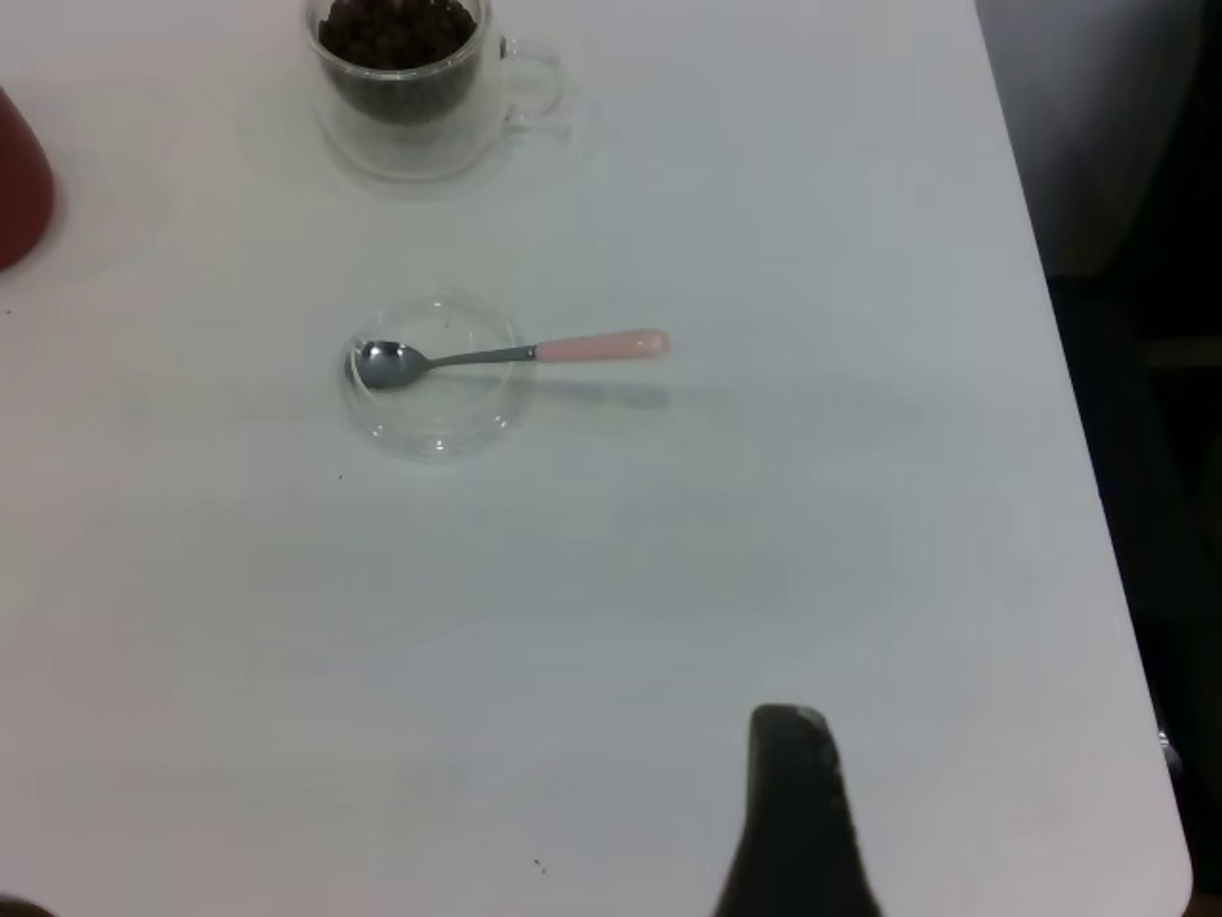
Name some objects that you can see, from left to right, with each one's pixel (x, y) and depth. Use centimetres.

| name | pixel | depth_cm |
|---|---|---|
| spoon with pink handle | [382, 365] | 52.2 |
| clear glass cup | [434, 121] | 56.9 |
| clear glass saucer | [451, 411] | 52.3 |

